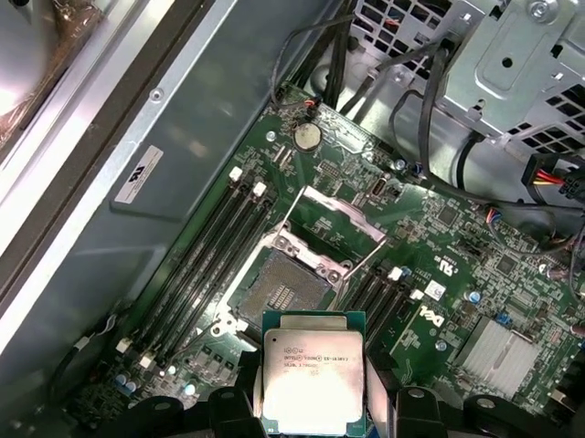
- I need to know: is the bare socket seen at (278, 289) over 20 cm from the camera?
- yes
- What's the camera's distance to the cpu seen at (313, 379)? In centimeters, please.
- 14.8 cm
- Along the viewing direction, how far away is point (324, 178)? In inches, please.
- 10.9 in
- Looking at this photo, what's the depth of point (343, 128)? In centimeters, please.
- 27.8 cm
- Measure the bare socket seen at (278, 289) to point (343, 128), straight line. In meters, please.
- 0.133 m
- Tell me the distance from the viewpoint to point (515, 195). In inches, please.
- 11.4 in
